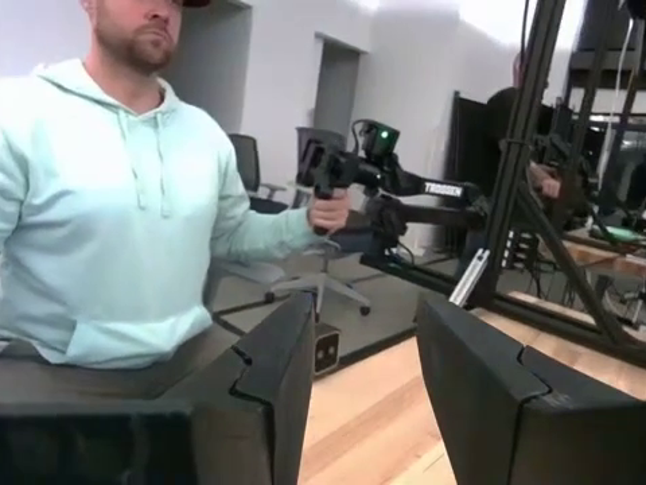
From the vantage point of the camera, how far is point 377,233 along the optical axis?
3.097 feet

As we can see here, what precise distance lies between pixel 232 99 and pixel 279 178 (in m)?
0.891

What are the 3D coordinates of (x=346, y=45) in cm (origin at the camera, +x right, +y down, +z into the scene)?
(26.0, -215.5, 474.4)

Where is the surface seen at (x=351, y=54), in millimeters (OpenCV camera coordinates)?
(327, -2105, 4868)

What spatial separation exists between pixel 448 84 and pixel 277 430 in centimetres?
465.4

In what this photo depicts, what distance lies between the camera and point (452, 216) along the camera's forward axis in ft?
2.939

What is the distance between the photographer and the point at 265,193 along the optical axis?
4.390m

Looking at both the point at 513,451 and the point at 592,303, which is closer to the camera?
the point at 513,451

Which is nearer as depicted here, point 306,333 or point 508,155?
point 306,333

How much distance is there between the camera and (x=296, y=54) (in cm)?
440.1

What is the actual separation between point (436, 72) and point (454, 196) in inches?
151.57

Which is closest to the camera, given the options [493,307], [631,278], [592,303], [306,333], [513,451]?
[513,451]

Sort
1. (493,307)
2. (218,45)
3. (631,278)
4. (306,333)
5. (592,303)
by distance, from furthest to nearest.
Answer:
1. (218,45)
2. (631,278)
3. (493,307)
4. (592,303)
5. (306,333)

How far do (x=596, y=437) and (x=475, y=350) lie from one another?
29 mm

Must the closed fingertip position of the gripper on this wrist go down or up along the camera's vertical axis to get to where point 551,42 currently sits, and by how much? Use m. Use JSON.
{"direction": "up", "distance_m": 0.340}

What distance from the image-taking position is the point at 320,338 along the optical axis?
0.469 meters

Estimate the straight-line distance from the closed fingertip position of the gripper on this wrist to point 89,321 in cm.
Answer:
64.8

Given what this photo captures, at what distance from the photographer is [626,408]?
0.039 metres

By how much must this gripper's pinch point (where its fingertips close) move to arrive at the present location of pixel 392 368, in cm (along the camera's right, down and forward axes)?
(7.3, 13.8, 43.2)

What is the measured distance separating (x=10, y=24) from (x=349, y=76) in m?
3.167

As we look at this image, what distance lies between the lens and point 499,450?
0.209ft

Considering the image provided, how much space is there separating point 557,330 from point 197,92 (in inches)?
172.45

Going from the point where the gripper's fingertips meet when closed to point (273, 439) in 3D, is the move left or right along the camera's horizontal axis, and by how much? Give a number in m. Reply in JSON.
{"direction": "left", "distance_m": 0.021}

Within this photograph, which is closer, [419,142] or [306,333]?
[306,333]

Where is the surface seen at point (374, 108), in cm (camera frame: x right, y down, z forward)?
(56.5, -145.5, 472.4)

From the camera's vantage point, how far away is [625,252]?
154.2 centimetres

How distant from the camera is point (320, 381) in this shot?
0.489 metres
